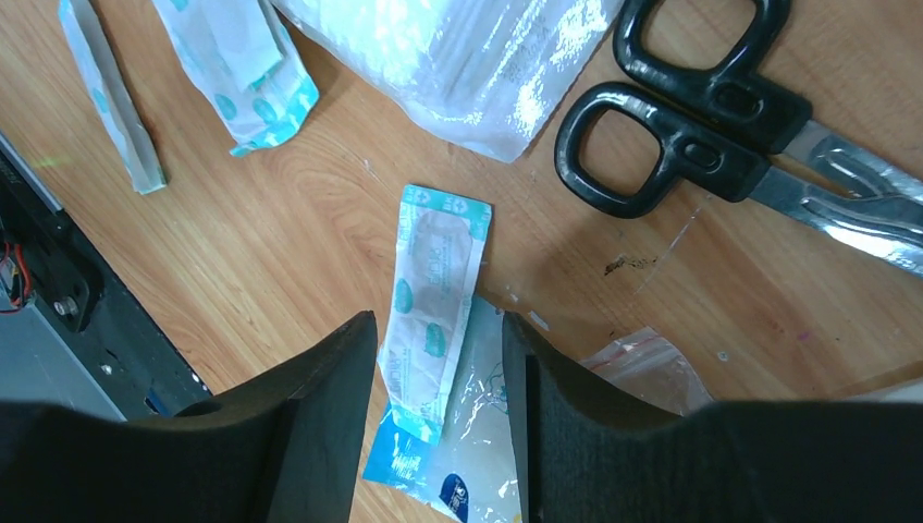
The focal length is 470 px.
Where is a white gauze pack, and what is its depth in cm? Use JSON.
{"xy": [443, 223], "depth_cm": 15.5}
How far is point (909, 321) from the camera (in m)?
0.108
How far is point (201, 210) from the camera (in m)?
0.221
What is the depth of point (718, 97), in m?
0.105
